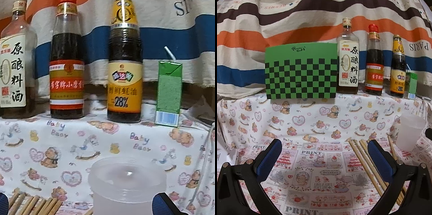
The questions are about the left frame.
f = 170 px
Query: Compute the depth of the surface at (135, 154) in camera coordinates. Give it in cm. Roughly is fine. Answer in a sentence.
Result: The z-distance from the camera to the surface at (135, 154) is 26 cm.
Query: Depth reading at the translucent plastic cup at (126, 202)? Give it in cm. Roughly is fine. Answer in a sentence.
Result: The range from the camera to the translucent plastic cup at (126, 202) is 15 cm.
Query: What is the depth value of the surface at (54, 59)? Give it in cm. Roughly is fine. Answer in a sentence.
Result: Relative to the camera, the surface at (54, 59) sits at a depth of 28 cm.
